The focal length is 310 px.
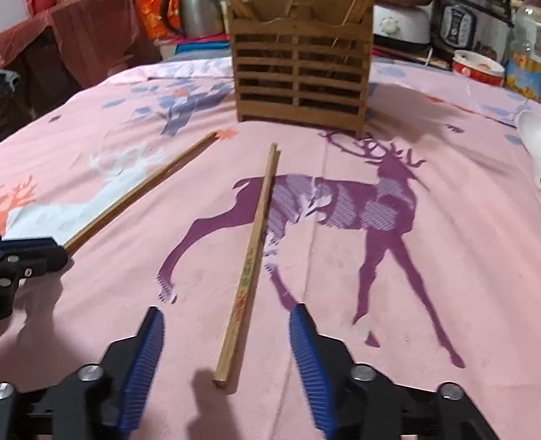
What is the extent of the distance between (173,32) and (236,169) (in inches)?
37.24

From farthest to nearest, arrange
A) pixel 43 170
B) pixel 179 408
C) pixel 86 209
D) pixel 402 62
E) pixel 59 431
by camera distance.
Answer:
pixel 402 62 > pixel 43 170 > pixel 86 209 > pixel 179 408 > pixel 59 431

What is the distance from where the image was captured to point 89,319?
146 mm

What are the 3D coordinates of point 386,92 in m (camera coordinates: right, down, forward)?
(0.171, -0.181, 0.400)

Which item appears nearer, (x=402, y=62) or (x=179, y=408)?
(x=179, y=408)

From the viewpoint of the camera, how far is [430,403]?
6.9cm

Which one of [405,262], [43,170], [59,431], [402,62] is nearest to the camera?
[59,431]

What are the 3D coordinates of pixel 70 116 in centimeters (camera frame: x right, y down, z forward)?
(-31.8, -17.5, 40.9)

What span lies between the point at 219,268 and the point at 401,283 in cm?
10.7

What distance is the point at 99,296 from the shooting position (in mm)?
159

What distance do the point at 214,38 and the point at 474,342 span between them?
102.7cm

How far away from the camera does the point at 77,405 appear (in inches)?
2.07

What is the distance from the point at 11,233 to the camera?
0.648 feet

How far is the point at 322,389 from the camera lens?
0.075m

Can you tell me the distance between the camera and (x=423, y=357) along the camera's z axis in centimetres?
13.1

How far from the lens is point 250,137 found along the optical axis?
30.5cm

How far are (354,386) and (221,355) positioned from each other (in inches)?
3.10

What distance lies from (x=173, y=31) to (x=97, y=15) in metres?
0.953

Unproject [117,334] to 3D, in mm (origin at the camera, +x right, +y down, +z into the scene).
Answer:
(-79, 60, 141)

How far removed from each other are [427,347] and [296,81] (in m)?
0.265

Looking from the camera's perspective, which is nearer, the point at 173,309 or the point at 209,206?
the point at 173,309

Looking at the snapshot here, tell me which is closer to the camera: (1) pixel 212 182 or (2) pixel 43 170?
(1) pixel 212 182

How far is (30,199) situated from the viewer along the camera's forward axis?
0.233 meters
